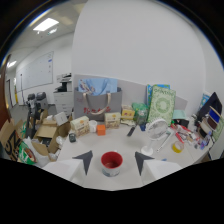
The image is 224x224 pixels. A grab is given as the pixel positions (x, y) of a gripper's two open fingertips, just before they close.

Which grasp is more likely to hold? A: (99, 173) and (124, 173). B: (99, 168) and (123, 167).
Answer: B

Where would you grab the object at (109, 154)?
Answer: [[100, 166], [121, 167]]

